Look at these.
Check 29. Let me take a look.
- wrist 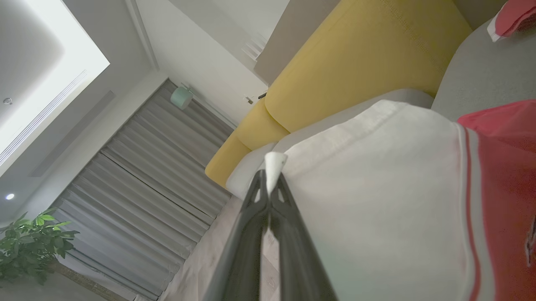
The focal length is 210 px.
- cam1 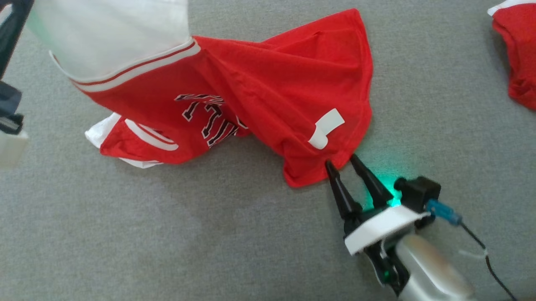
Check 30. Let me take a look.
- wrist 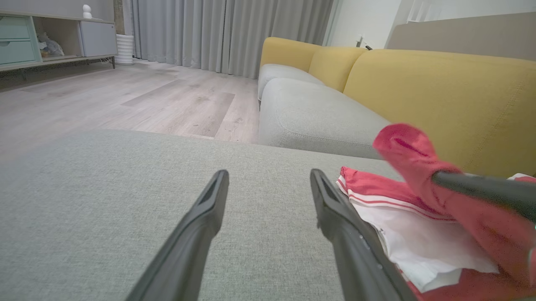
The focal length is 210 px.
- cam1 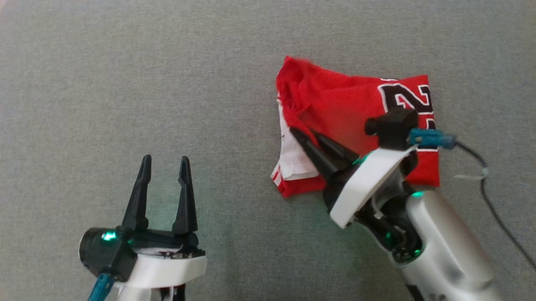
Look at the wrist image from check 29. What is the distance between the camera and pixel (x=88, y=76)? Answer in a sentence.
The estimated depth of pixel (x=88, y=76) from the camera is 2.25 m.

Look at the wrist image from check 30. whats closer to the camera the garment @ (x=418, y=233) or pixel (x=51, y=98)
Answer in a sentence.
Looking at the garment @ (x=418, y=233) and pixel (x=51, y=98), the camera sits closer to the garment @ (x=418, y=233).

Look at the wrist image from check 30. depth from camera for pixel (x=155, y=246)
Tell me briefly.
Along the camera's viewing axis, pixel (x=155, y=246) is 0.17 m out.

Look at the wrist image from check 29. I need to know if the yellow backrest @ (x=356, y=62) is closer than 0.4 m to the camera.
No.

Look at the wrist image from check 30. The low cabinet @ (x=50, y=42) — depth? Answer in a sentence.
The photo places the low cabinet @ (x=50, y=42) at a depth of 1.61 m.

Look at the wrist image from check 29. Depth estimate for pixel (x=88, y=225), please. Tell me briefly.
Pixel (x=88, y=225) appears at a camera distance of 2.79 m.

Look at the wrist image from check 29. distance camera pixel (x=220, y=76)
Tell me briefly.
Measured from the camera, pixel (x=220, y=76) is 2.19 m away.

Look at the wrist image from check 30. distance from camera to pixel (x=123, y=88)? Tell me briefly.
The range from the camera to pixel (x=123, y=88) is 1.71 m.

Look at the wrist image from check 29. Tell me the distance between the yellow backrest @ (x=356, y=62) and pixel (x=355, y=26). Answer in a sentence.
The 3D distance between the yellow backrest @ (x=356, y=62) and pixel (x=355, y=26) comes to 0.13 m.

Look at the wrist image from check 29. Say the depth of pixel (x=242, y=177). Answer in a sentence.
From where the picture was taken, pixel (x=242, y=177) is about 1.85 m away.

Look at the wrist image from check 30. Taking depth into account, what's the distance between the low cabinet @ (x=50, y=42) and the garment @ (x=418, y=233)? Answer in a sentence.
In the real scene, the low cabinet @ (x=50, y=42) and the garment @ (x=418, y=233) are separated by 2.67 m, point to point.

